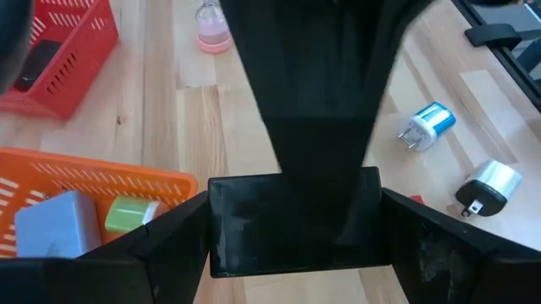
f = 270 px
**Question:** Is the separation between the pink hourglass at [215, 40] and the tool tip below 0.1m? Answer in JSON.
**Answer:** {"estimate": false}

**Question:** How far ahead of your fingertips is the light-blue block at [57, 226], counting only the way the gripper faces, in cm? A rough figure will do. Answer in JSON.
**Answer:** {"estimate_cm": 7}

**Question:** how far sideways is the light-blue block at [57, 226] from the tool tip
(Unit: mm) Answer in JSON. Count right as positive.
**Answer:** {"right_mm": -166}

